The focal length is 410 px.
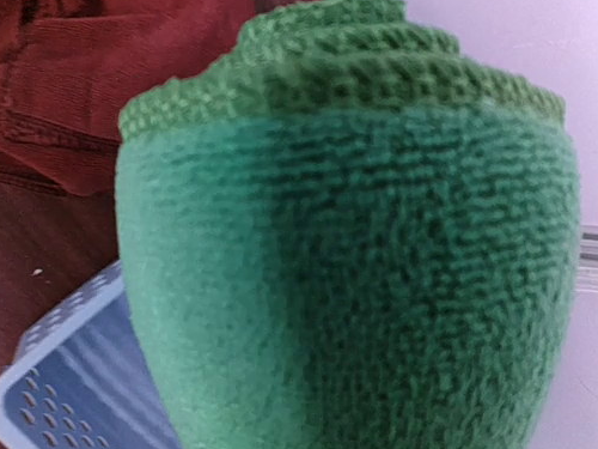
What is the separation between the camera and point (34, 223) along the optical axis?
0.639 ft

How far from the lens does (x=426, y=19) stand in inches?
12.31

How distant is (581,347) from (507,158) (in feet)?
1.334

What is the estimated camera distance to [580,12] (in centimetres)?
21.4

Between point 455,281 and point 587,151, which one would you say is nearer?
point 455,281

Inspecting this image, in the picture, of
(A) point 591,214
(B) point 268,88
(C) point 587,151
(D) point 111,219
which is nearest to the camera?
(B) point 268,88

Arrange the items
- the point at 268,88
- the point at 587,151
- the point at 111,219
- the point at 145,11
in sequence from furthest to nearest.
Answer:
1. the point at 587,151
2. the point at 111,219
3. the point at 145,11
4. the point at 268,88

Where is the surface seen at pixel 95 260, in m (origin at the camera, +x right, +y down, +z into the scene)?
(-0.119, 0.020, 0.216)

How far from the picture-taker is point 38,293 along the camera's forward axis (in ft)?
0.648

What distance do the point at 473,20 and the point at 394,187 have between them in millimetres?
319

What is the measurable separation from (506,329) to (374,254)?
0.022 metres

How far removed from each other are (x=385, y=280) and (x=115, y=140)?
212mm

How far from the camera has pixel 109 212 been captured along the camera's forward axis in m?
0.220

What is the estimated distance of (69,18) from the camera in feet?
0.574

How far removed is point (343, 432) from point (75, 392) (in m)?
0.201

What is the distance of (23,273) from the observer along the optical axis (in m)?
0.192

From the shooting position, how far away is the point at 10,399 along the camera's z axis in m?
0.123

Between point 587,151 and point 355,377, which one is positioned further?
point 587,151

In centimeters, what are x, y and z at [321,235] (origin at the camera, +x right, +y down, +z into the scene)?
(0.2, 0.1, 4.5)

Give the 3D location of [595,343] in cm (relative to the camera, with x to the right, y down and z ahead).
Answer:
(28.9, 11.8, 31.2)

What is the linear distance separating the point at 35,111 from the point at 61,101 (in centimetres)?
1.6

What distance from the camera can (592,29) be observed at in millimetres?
216

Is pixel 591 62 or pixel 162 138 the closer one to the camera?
pixel 162 138
